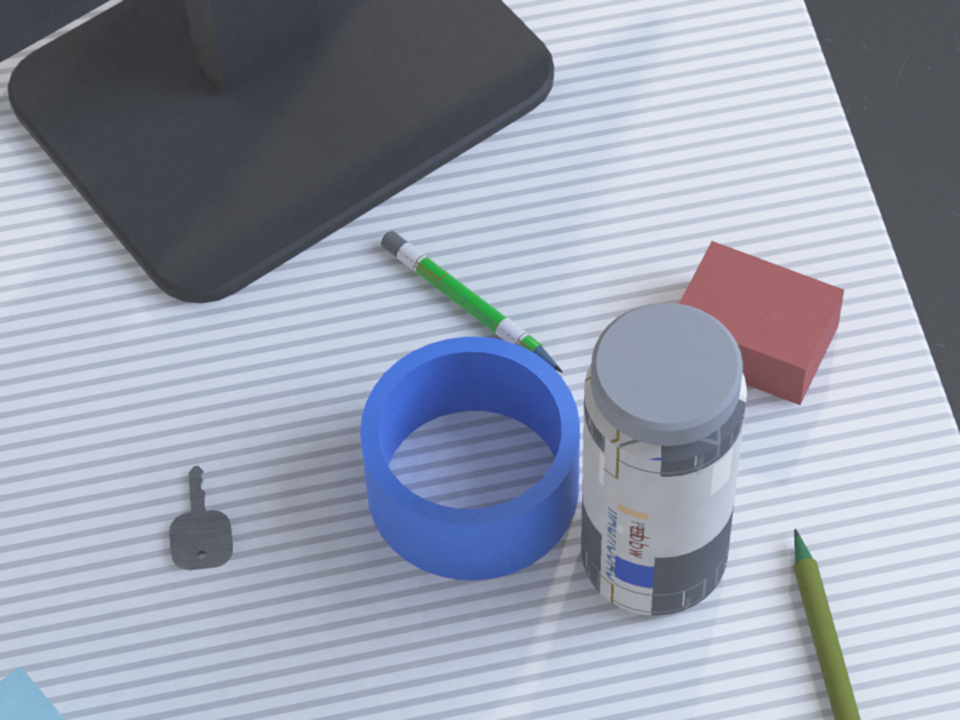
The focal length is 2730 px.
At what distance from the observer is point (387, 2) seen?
130.2 centimetres

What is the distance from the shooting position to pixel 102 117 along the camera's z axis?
4.162 feet

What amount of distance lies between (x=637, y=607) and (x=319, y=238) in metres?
0.237

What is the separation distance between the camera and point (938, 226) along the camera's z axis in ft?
7.160

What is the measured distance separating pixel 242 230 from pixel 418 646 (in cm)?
22.1

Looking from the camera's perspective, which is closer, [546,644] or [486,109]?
[546,644]

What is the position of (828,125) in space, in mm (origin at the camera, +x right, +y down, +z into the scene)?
(162, -109, 1269)

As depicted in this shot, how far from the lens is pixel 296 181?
1246 mm

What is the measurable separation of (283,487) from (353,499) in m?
0.031

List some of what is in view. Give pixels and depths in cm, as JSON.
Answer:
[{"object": "pen", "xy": [463, 296], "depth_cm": 121.2}, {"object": "block", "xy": [768, 317], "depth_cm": 117.8}]

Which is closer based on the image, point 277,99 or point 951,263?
point 277,99

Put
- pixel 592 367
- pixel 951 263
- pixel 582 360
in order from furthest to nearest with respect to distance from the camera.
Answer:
pixel 951 263
pixel 582 360
pixel 592 367

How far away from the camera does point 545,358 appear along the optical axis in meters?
1.196

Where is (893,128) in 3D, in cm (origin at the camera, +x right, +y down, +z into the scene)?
(33.9, -19.0, 223.6)

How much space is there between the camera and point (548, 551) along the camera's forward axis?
1.151 m

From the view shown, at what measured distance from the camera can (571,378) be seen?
119.8cm

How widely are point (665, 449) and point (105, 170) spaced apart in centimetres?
35.6

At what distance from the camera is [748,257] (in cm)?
119.5
